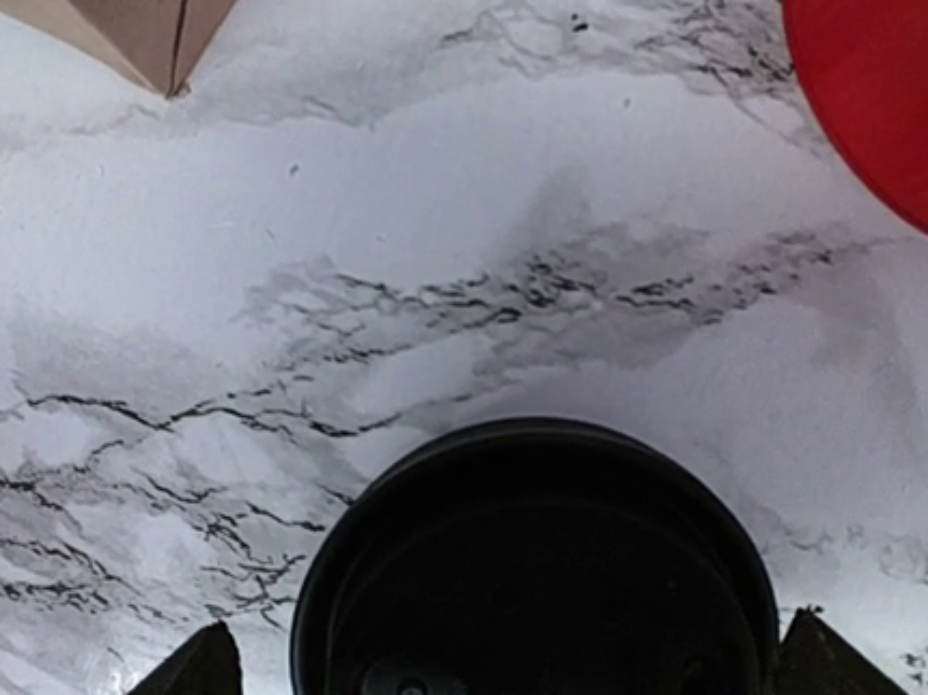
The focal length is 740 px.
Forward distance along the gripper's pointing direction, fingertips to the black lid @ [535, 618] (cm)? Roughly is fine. 1 centimetre.
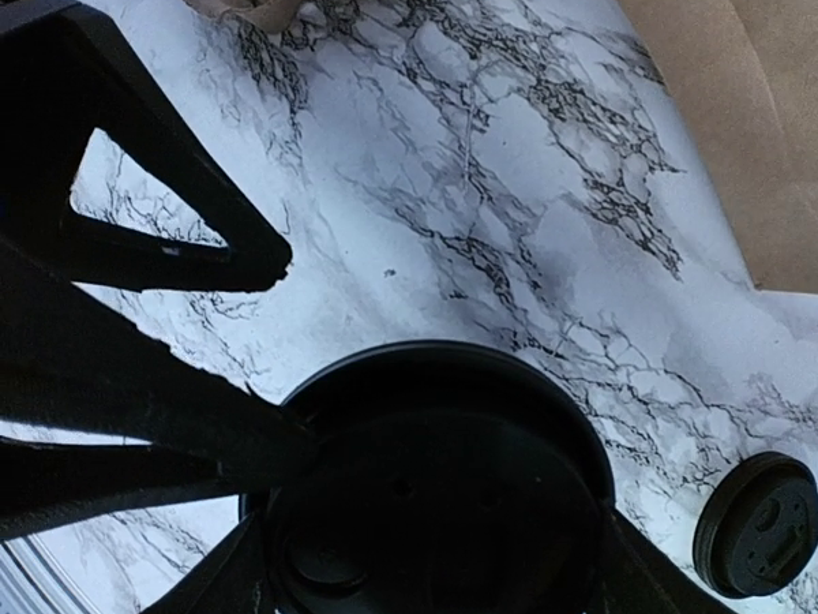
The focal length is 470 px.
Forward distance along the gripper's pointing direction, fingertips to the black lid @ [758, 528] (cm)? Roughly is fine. 5 centimetres.
